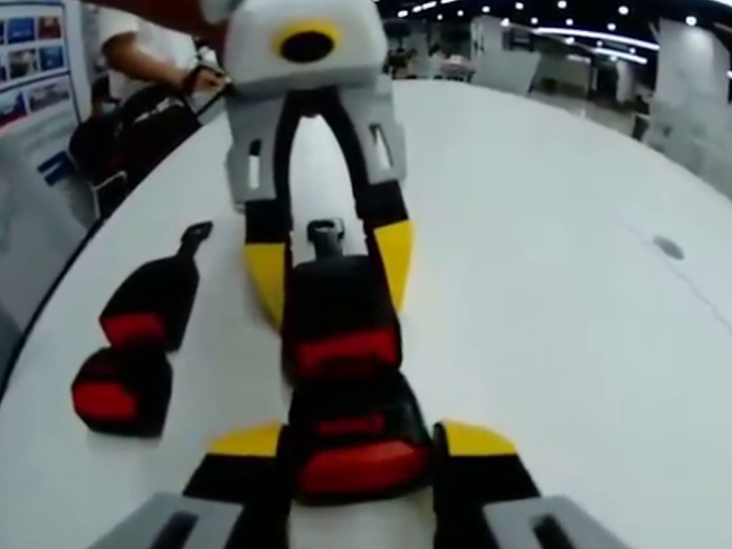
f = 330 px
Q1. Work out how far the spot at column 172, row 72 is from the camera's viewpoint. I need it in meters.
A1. 0.717 m

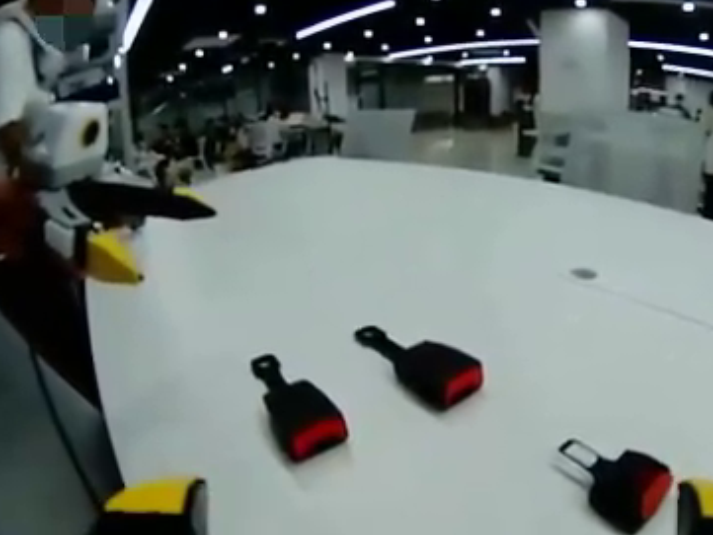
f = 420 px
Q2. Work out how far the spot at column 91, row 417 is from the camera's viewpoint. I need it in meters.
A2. 0.347 m

